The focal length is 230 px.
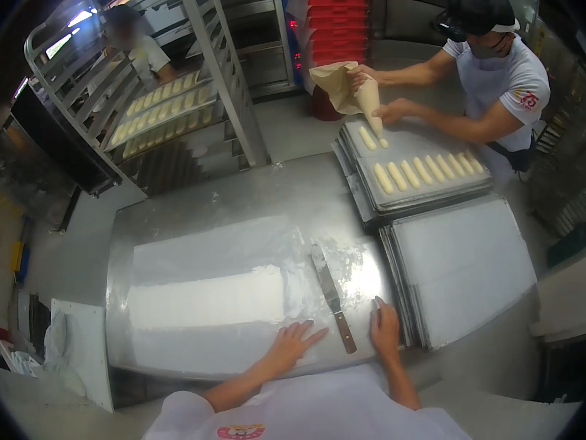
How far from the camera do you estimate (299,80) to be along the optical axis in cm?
208.4

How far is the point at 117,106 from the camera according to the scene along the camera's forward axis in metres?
0.576

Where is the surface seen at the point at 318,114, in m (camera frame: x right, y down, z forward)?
(0.270, -1.094, 2.147)

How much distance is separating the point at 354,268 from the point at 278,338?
28.4 centimetres

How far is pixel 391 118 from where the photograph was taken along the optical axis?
23.45 inches

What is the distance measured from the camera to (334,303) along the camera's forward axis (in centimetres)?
56.1

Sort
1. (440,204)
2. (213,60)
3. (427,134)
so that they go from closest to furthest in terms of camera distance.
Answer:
(213,60) < (440,204) < (427,134)

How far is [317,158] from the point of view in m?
0.797

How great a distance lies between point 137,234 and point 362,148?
0.843m

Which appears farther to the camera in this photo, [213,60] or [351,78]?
[351,78]

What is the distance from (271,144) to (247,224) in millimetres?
1818

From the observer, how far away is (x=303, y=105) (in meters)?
2.098

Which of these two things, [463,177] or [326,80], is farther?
[326,80]

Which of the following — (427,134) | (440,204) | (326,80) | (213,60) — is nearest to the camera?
(213,60)

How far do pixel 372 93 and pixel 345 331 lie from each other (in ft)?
2.251

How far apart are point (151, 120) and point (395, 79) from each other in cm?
80.5

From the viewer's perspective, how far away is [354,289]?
0.574m

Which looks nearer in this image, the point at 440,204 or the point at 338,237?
the point at 440,204

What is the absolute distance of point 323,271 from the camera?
583 millimetres

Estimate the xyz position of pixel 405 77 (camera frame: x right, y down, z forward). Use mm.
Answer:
(393, -492, 588)

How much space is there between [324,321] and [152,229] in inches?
26.04

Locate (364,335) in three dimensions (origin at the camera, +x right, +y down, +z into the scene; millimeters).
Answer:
(188, 304, 513)

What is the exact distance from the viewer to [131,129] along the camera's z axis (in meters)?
0.549
